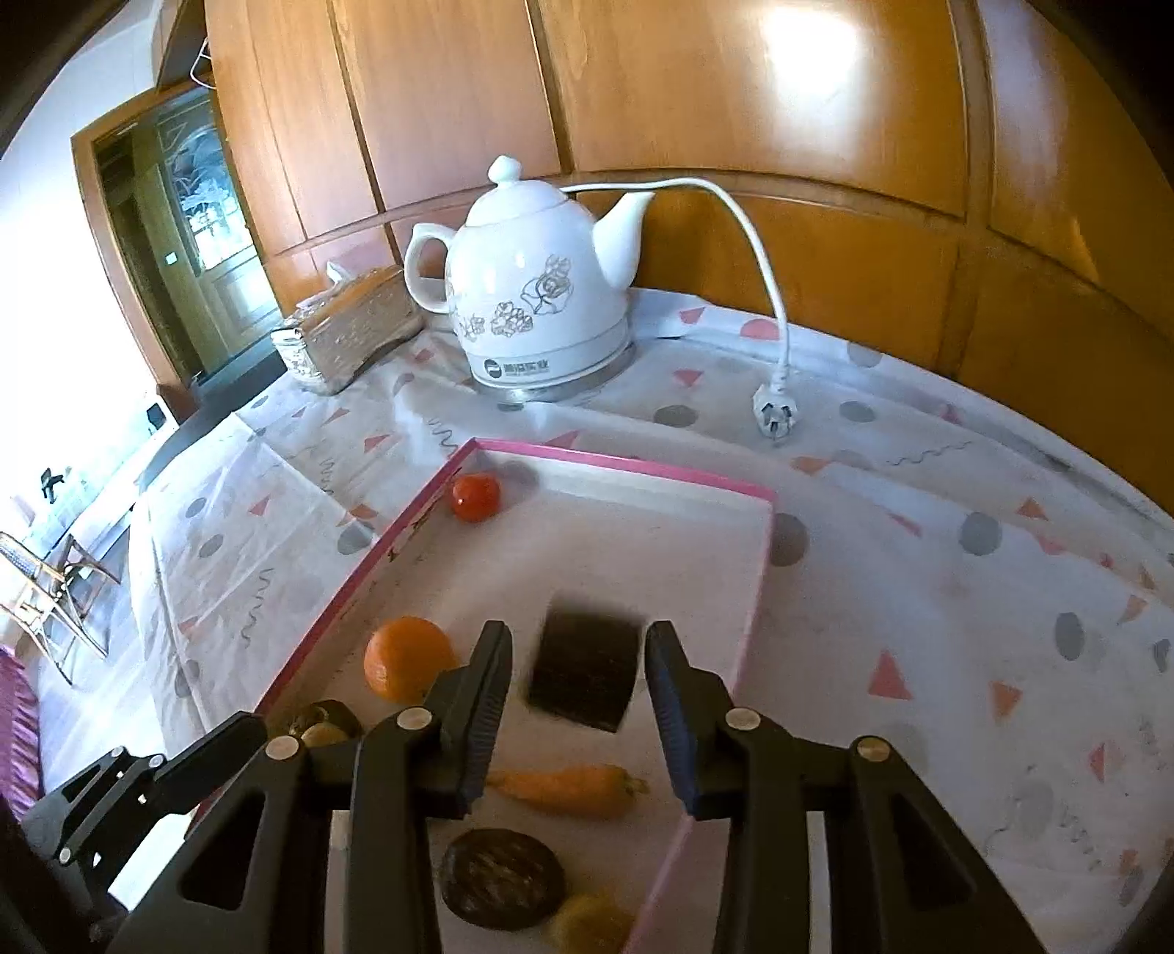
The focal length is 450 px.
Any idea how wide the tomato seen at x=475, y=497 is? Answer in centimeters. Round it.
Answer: Around 3 centimeters.
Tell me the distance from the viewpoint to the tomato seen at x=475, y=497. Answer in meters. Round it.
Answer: Around 0.25 meters.
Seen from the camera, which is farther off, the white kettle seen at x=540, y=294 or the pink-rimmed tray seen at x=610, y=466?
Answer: The white kettle.
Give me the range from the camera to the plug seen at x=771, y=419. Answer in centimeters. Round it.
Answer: Around 28 centimeters.
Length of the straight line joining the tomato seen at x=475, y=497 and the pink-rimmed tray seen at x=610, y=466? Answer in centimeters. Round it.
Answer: Around 8 centimeters.
